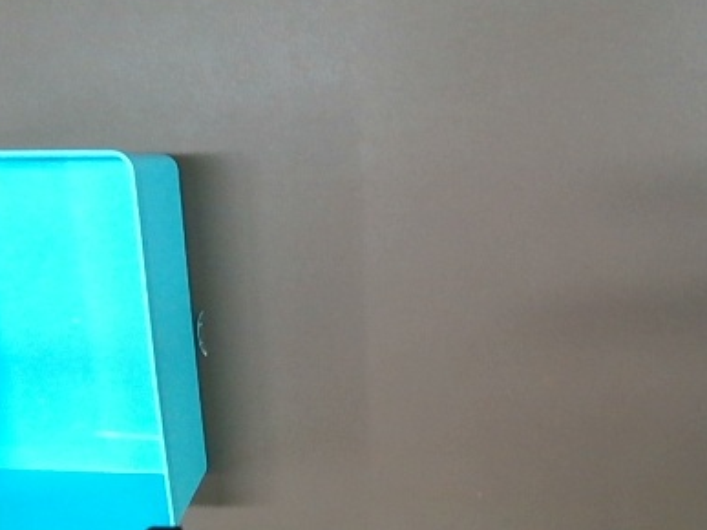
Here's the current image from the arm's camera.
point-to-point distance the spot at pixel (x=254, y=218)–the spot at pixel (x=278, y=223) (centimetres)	2.1
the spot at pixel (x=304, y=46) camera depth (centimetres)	59.3
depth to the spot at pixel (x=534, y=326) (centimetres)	60.8
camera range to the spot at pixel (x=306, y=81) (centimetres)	59.8
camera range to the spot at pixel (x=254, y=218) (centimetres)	62.9
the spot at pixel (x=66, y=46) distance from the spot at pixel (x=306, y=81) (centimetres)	20.1
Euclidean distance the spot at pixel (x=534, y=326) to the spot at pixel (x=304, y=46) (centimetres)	30.4
